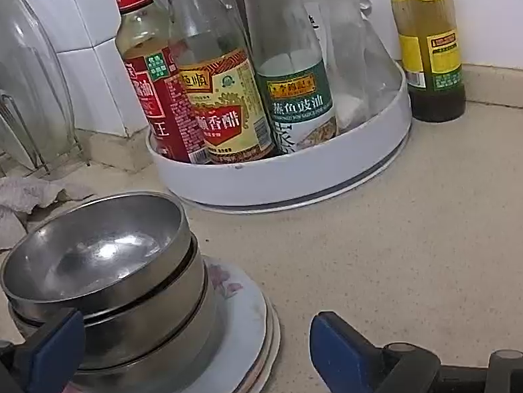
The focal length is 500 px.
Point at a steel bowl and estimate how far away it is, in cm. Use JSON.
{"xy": [110, 251], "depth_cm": 30.1}
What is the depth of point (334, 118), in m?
0.44
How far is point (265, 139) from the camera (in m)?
0.44
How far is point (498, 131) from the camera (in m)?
0.45
